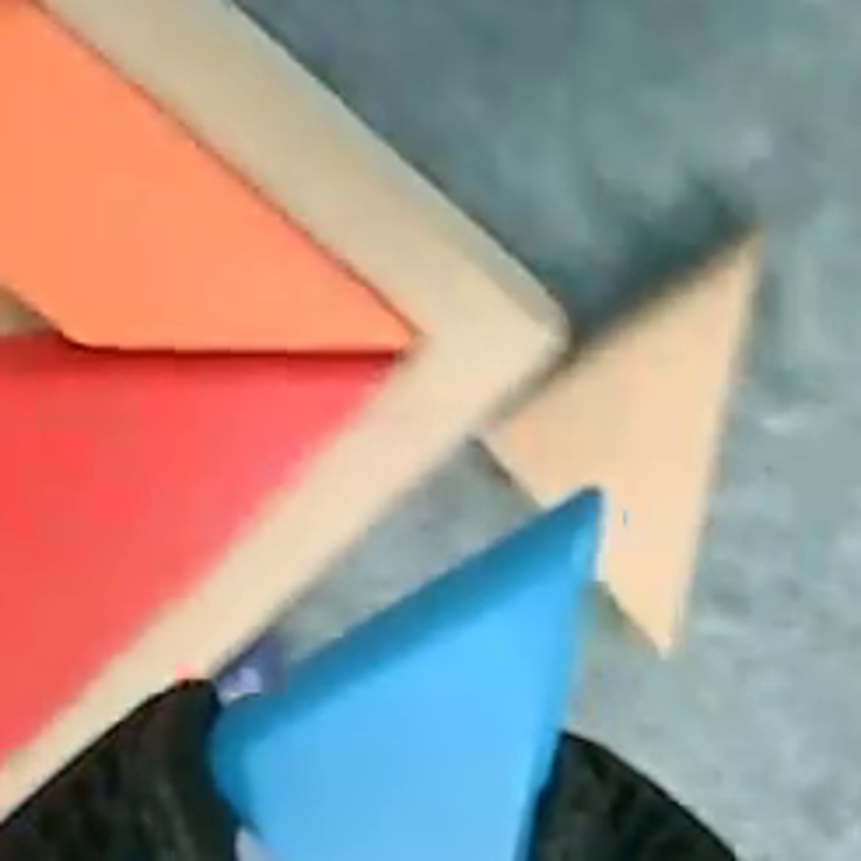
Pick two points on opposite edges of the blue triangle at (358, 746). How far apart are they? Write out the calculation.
Real size ≈ 2.5 cm
Edge pixels: (221, 716), (539, 787)
Size in the image = √((539 − 221)² + (787 − 716)²) = 326 px
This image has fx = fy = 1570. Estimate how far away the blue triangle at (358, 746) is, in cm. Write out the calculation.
Depth = focal length × real size ÷ size in the image = 1570 × 2.5 ÷ 326 = 12.0 cm
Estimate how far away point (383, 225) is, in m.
0.152
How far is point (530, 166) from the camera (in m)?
0.156
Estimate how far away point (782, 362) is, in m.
0.163
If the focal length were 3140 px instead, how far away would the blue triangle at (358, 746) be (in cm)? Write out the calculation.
Depth = focal length × real size ÷ size in the image = 3140 × 2.5 ÷ 326 = 24.1 cm
